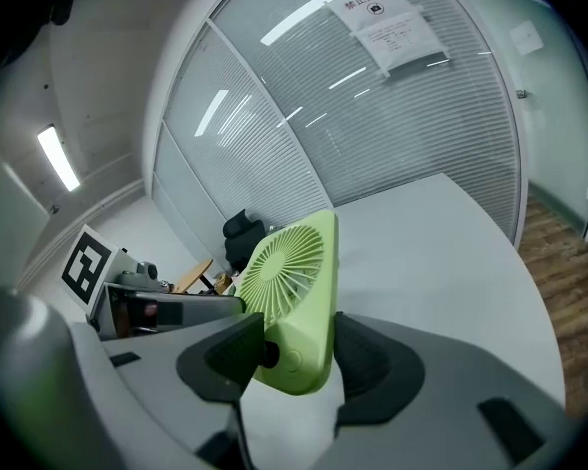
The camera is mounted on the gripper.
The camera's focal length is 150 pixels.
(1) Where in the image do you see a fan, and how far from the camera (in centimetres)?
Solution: x=294, y=285, 11cm
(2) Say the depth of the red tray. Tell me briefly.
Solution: This photo doesn't show any red tray.
